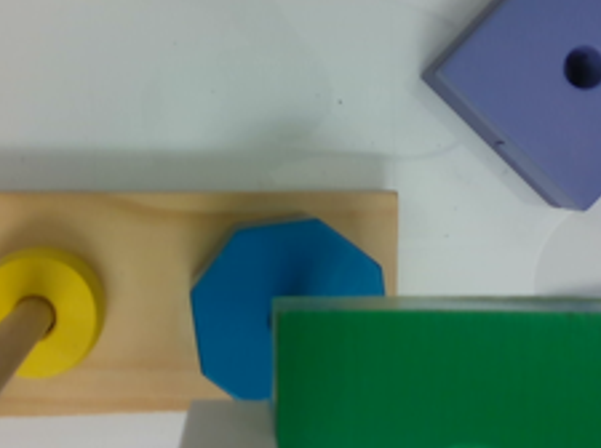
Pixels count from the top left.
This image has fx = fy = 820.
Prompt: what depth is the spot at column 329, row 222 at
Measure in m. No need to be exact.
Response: About 0.32 meters.

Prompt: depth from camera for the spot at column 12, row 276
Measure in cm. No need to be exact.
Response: About 29 centimeters.

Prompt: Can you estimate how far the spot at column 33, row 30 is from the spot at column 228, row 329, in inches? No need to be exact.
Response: About 6 inches.

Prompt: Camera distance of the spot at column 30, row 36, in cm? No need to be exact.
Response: About 32 centimeters.

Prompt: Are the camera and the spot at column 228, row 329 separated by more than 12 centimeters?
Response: Yep.

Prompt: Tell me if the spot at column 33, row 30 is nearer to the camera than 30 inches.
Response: Yep.

